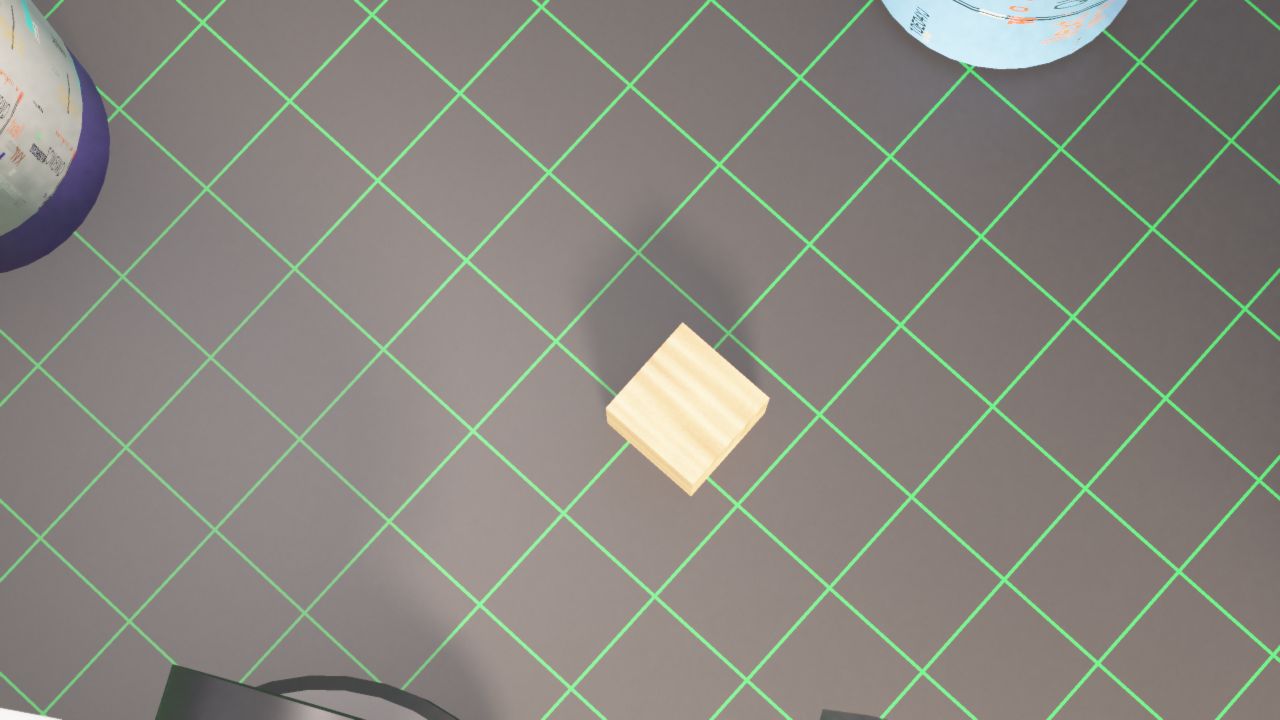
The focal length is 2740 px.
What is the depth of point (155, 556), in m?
0.778
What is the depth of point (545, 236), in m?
0.792
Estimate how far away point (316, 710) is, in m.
0.631
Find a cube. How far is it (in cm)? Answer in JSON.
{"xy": [686, 409], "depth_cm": 75.2}
